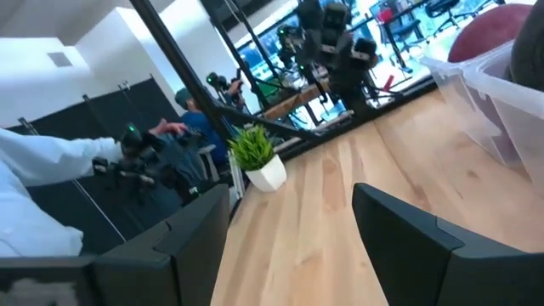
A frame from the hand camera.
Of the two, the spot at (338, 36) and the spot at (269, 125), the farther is the spot at (269, 125).
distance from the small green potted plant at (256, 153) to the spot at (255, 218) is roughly 14.4 centimetres
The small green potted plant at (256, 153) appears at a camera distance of 62.6 centimetres.
